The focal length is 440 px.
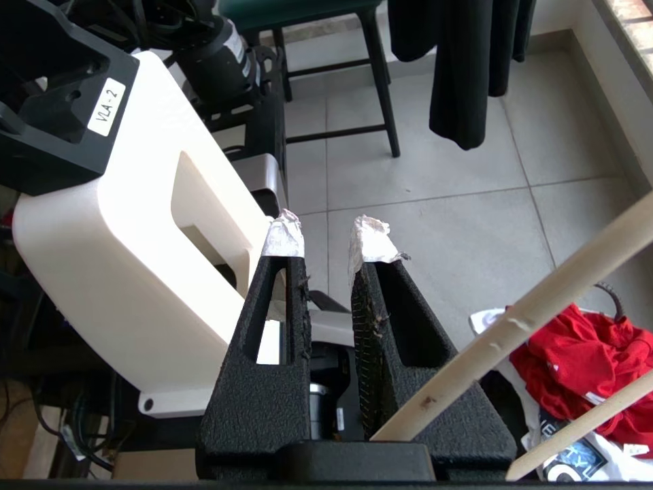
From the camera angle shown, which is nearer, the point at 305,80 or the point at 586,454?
the point at 586,454

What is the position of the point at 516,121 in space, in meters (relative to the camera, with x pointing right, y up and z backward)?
(0.629, 0.411, -1.519)

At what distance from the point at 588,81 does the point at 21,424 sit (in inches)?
81.32

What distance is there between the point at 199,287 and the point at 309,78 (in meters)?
1.683

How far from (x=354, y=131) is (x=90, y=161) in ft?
4.385

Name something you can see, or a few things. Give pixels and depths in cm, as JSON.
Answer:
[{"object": "stool", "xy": [378, 67], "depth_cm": 127.4}]

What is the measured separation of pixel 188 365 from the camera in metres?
0.339

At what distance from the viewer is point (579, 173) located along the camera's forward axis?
1354mm

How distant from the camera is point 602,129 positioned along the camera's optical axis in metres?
1.416

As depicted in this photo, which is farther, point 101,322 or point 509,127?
point 509,127

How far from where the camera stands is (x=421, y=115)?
1644 mm

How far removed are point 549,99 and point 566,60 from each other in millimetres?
199

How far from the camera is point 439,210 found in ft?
4.596

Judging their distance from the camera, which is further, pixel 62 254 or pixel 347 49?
pixel 347 49

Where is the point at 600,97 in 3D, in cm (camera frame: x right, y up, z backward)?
(84.0, 45.4, -142.2)

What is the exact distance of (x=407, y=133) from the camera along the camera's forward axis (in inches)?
63.62

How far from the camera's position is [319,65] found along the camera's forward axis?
176.1cm

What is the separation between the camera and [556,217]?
4.253 feet
